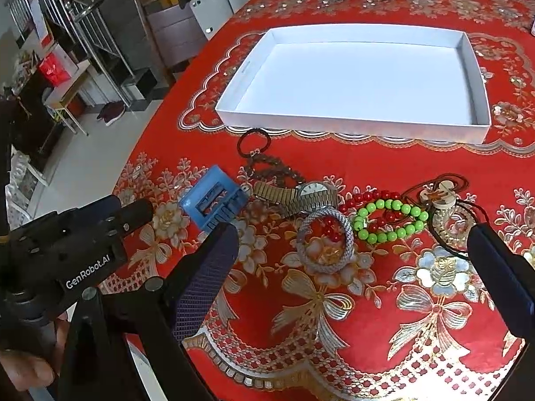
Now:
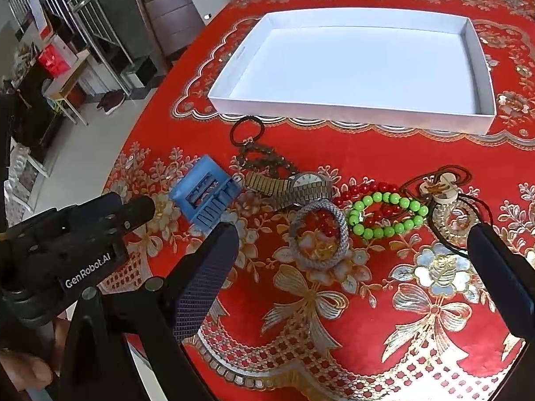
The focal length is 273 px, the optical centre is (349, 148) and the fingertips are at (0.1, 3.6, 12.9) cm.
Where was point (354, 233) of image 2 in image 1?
[358, 238]
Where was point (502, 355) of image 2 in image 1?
[502, 352]
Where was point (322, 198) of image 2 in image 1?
[328, 206]
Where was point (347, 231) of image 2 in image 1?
[352, 236]
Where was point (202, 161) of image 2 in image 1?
[211, 171]
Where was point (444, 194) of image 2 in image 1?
[443, 200]
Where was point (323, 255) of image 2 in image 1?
[330, 260]
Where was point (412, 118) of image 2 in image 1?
[411, 129]
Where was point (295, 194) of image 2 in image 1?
[302, 202]
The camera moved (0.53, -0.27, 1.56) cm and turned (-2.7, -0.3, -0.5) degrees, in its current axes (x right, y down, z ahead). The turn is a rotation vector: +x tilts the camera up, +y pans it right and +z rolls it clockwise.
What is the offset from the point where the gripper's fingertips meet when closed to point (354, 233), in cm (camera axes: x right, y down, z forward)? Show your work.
In image 1: (358, 238)
Lens distortion: small
With the camera's turn undone = (358, 238) rotated by (2.7, 0.3, 0.5) degrees = (359, 224)
Disparity in y = 224 − 233 = -9 px, too small to triangulate
Estimated depth ≈ 21.9 cm
Right of the camera ≈ 0.4 cm
Down from the camera ≈ 7.1 cm
Offset = (right, down, depth) − fingertips = (0.4, 7.1, 21.9) − (0.1, 3.6, 12.9) = (0.3, 3.5, 9.0) cm
Would the fingertips close on that exact spot? no
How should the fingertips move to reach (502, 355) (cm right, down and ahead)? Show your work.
In image 1: (502, 352)
Lens distortion: too large to triangulate
Estimated depth ≈ 15.1 cm
Right of the camera ≈ 12.9 cm
Down from the camera ≈ 17.5 cm
Offset = (right, down, depth) − fingertips = (12.9, 17.5, 15.1) − (0.1, 3.6, 12.9) = (12.8, 13.9, 2.2) cm
Would the fingertips close on that exact spot? no
